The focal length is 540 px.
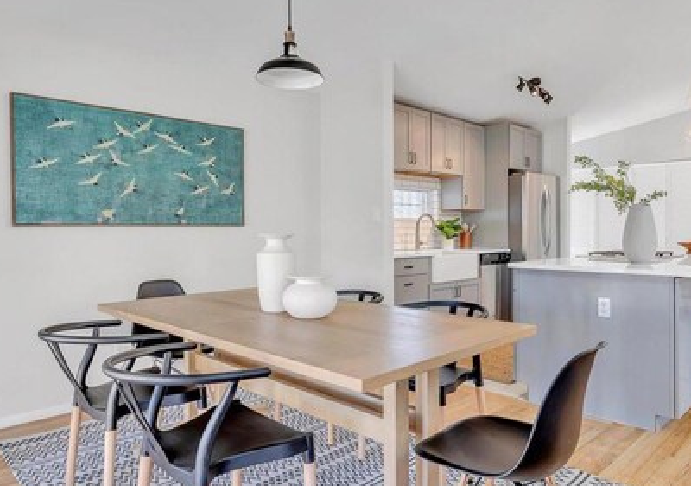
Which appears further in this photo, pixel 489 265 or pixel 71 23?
pixel 489 265

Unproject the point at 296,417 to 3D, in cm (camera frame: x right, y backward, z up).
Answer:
(-29, -309, -101)

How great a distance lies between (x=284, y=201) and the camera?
14.0 feet

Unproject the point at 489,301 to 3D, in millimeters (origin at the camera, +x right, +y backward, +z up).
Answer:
(1458, -5416, -598)

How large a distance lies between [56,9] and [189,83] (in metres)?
0.94

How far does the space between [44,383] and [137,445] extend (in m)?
0.85

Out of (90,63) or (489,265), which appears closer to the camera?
(90,63)

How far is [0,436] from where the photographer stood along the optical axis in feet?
9.28

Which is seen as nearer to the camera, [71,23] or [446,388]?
[446,388]

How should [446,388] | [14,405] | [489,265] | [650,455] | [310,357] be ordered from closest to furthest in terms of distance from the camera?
[310,357] → [446,388] → [650,455] → [14,405] → [489,265]

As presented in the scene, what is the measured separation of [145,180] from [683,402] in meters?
3.41

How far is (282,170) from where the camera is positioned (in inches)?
168

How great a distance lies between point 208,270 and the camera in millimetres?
3828

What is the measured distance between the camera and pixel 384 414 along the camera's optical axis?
67.8 inches

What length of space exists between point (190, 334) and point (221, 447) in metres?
0.42

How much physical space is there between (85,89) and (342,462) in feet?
8.52

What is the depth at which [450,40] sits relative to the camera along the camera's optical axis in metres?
3.88

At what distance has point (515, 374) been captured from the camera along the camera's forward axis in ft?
11.3

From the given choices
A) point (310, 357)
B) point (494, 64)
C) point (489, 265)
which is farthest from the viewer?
point (489, 265)

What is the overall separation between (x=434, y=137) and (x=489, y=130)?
102cm

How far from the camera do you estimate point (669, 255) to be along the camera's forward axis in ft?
13.8

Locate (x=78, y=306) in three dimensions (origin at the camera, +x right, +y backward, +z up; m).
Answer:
(-1.61, -3.24, -0.39)

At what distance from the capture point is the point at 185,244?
3715 millimetres
